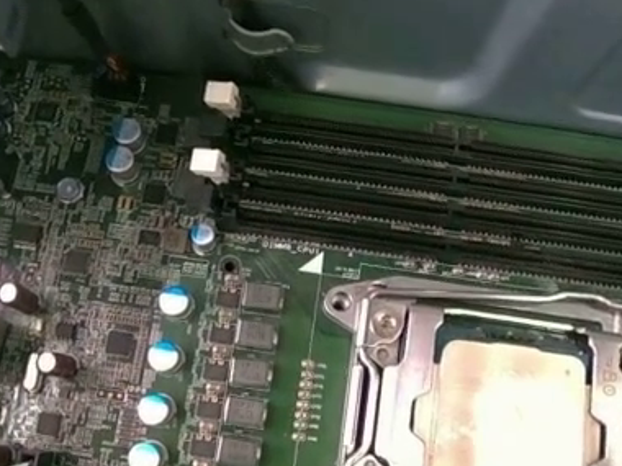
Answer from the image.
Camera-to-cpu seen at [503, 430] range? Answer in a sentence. The camera is 16.5 centimeters from the cpu seen at [503, 430].
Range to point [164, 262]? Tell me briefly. 18.2 centimeters, roughly.
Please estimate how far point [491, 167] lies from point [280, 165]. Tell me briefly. Estimated: 6.2 centimeters.
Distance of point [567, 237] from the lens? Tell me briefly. Looks like 18.7 centimeters.
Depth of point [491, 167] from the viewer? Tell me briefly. 19.4 centimeters, roughly.
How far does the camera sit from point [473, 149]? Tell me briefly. 19.3 centimeters from the camera.
